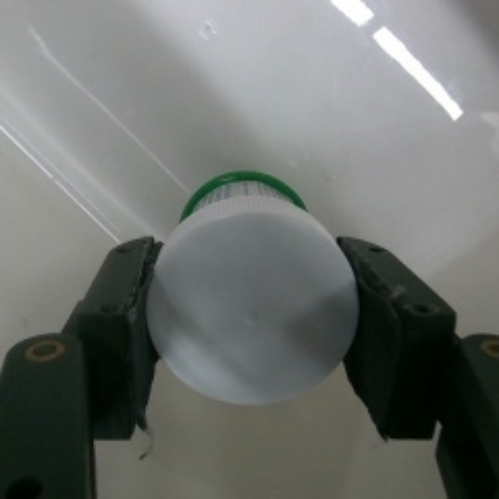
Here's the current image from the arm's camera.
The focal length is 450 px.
The bottle at x=248, y=302 — depth (m)? Leave out the unit.

0.085

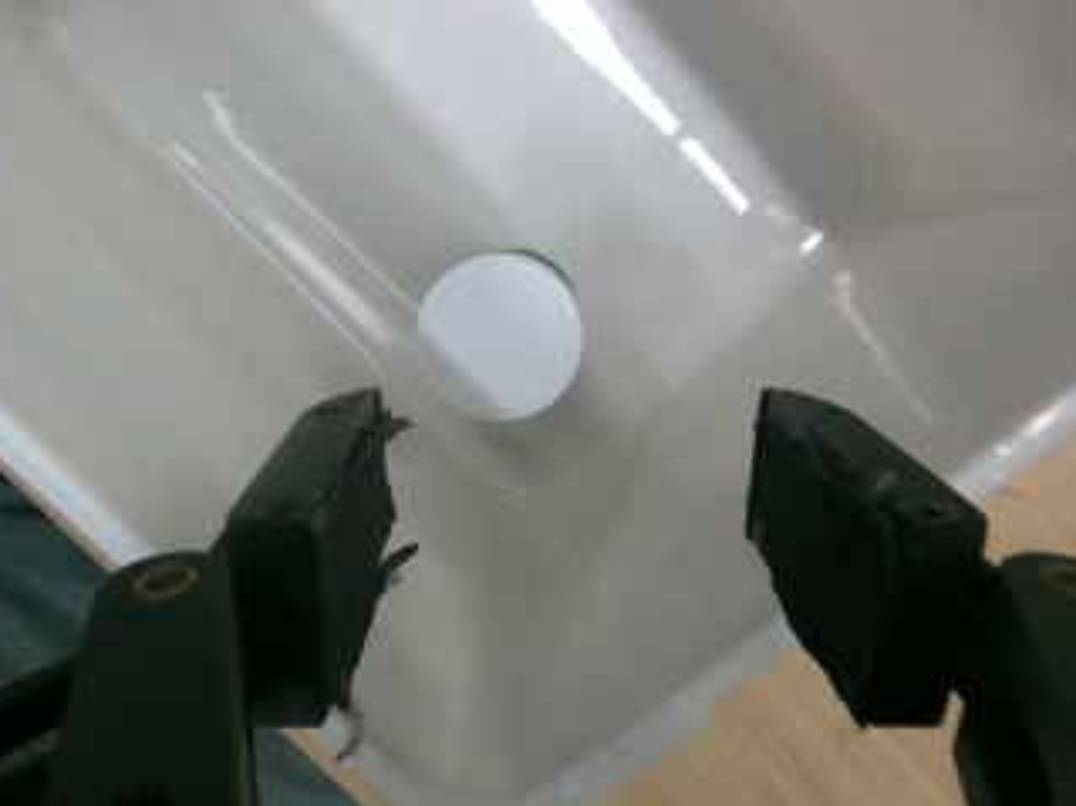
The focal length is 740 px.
The small white bottle at x=504, y=332 — depth (m)? Leave out the unit.

0.173

